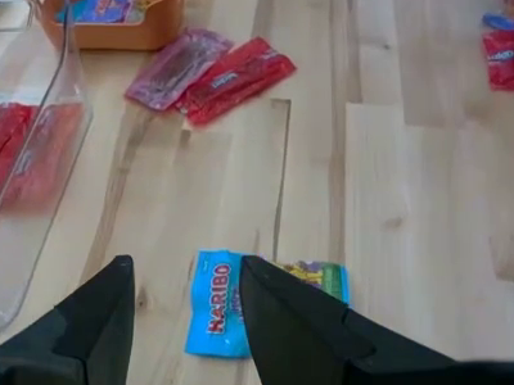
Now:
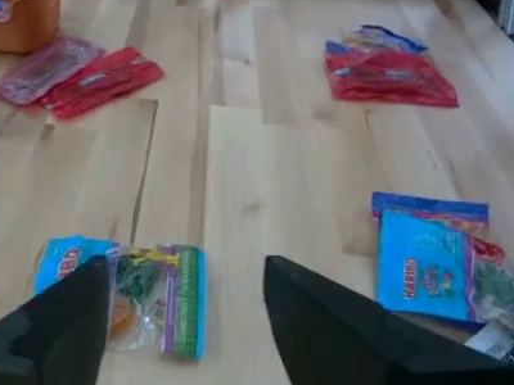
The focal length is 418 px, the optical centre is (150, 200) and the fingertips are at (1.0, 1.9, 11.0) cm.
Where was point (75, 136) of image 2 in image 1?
[211, 143]
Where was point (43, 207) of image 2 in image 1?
[188, 218]
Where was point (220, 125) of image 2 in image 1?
[358, 127]
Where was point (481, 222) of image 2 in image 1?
out of view
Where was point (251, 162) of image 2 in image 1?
[393, 171]
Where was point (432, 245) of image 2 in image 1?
out of view
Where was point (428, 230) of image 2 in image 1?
out of view
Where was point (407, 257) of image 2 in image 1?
out of view
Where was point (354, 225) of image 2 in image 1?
[509, 247]
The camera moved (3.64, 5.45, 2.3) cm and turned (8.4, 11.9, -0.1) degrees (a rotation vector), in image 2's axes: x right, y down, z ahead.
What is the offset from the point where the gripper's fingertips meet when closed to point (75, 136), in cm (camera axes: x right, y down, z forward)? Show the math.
Match in image 1: (211, 143)
Lens distortion: small
Without the rotation = (211, 143) rotated by (-8.4, -11.9, 0.1) degrees = (123, 205)
Shift in y = 205 − 136 = 69 px
Pixels from centre = 205 − 200 = 5 px
Depth = (focal length × move down − pixels from centre × move ahead) ÷ shift = (418 × 5.45 − 5 × 2.3) ÷ 69 = (2278.1 − 11.5) ÷ 69 = 2266.6 ÷ 69 = 32.8 cm
Right of the camera = (x − centre x) × depth ÷ focal length = (75 − 150) × 32.8 ÷ 418 = -5.9 cm
Down from the camera = (y − centre y) × depth ÷ focal length = (136 − 200) × 32.8 ÷ 418 = -5.0 cm
Offset = (right, down, depth) − fingertips = (-5.9, -5.0, 32.8) − (1.0, 1.9, 11.0) = (-6.9, -6.9, 21.8) cm
Would closing now pinch that exact spot? no
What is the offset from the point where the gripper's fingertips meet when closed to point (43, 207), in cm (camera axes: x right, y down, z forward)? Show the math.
Match in image 1: (188, 218)
Lens distortion: small
Without the rotation = (188, 218) rotated by (-8.4, -11.9, 0.1) degrees = (101, 281)
Shift in y = 281 − 207 = 74 px
Pixels from centre = 281 − 200 = 81 px
Depth = (focal length × move down − pixels from centre × move ahead) ÷ shift = (418 × 5.45 − 81 × 2.3) ÷ 74 = (2278.1 − 186.3) ÷ 74 = 2091.8 ÷ 74 = 28.3 cm
Right of the camera = (x − centre x) × depth ÷ focal length = (43 − 150) × 28.3 ÷ 418 = -7.2 cm
Down from the camera = (y − centre y) × depth ÷ focal length = (207 − 200) × 28.3 ÷ 418 = 0.5 cm
Offset = (right, down, depth) − fingertips = (-7.2, 0.5, 28.3) − (1.0, 1.9, 11.0) = (-8.2, -1.4, 17.3) cm
Would closing now pinch that exact spot? no
